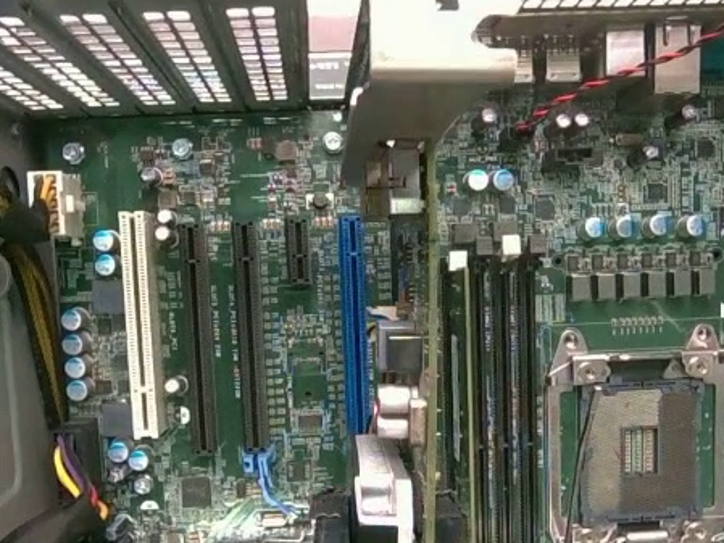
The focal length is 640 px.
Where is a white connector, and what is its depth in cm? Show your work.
Pixel: (137, 226)
Opposite edges: (136, 211), (149, 437)
Size in pixels = sqrt((149 - 136)^2 + (437 - 211)^2) = 226 px
Real size ≈ 8.5 cm
Depth = focal length * real size / size in pixels = 640 * 8.5 / 226 = 24.1 cm
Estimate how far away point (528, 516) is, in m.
0.26
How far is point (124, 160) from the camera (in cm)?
24.6
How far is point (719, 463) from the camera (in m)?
0.27
